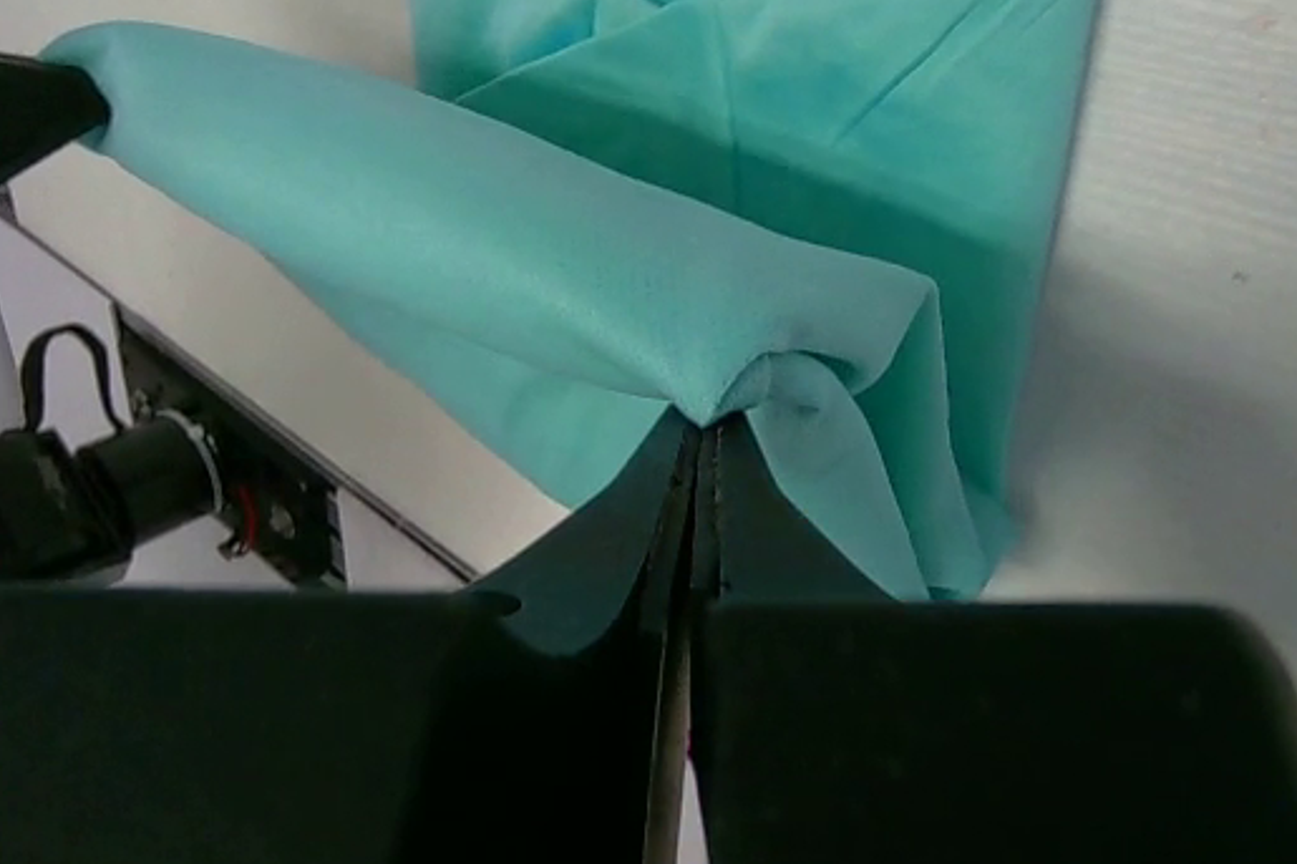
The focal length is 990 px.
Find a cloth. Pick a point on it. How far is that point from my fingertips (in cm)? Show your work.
Where the fingertips would meet: at (706, 422), depth ~ 14.9 cm
Cloth: at (729, 147), depth ~ 27.0 cm
Ahead = object depth - fingertip depth = 27.0 - 14.9 = 12.1 cm
Right of the fingertips ~ 0.1 cm
Down from the fingertips ~ -6.2 cm
Total distance = sqrt(ahead**2 + right**2 + down**2) = sqrt(12.1**2 + 0.1**2 + (-6.2)**2) = 13.6 cm
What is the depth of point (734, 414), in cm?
13.5
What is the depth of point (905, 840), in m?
0.029
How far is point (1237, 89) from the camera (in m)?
0.197
